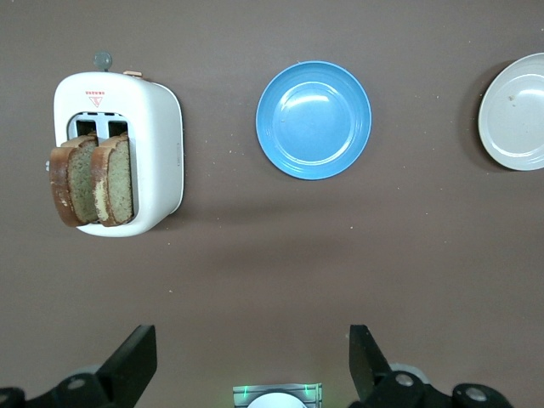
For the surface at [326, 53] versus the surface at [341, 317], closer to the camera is the surface at [326, 53].
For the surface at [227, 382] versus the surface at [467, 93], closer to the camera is the surface at [467, 93].
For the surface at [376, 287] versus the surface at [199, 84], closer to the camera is the surface at [199, 84].
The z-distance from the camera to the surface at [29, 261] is 0.638 m.
